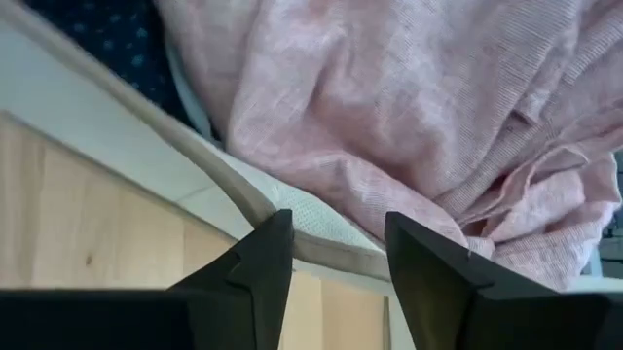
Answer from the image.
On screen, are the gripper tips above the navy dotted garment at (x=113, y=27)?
No.
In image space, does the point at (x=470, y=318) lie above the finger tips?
No.
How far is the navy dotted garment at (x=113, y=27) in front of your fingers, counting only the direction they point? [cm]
Something like 15.3 centimetres.
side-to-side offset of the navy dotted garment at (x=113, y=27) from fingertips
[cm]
Roughly 15.1 centimetres to the left.
